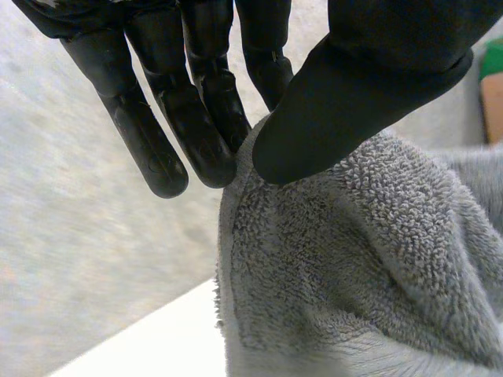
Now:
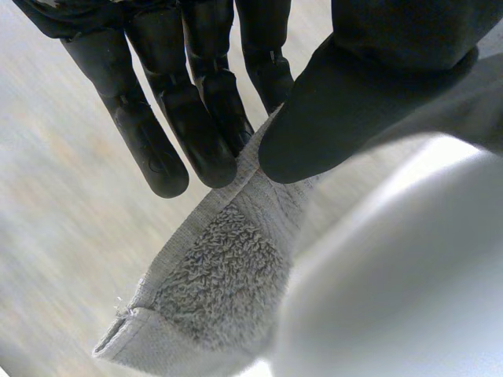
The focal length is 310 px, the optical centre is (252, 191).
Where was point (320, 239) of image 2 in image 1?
[196, 287]
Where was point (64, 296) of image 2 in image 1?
out of view
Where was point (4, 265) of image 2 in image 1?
out of view
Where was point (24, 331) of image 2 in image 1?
out of view
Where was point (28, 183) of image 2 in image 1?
out of view
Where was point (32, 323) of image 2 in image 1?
out of view
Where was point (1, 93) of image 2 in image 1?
out of view
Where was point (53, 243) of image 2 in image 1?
out of view
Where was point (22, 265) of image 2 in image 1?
out of view
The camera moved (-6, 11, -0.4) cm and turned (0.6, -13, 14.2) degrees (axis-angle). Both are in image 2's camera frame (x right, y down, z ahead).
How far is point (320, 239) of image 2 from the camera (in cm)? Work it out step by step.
Match in image 1: (196, 287)
Lens distortion: small
Corrected for the turn = (196, 287) rotated by (-0.6, 13, -14.2) degrees = (292, 292)
Parallax in y = 292 − 239 = 53 px
Pixels from centre = 292 − 191 = 101 px
Depth = (focal length × move down − pixels from centre × move ahead) ÷ parallax = (310 × 11 − 101 × (-0.4)) ÷ 53 = (3410 − (-40.4)) ÷ 53 = 3450.4 ÷ 53 = 65.1 cm
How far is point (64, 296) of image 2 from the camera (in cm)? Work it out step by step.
Match in image 1: out of view, so can't triangulate
Depth ≈ 51.9 cm
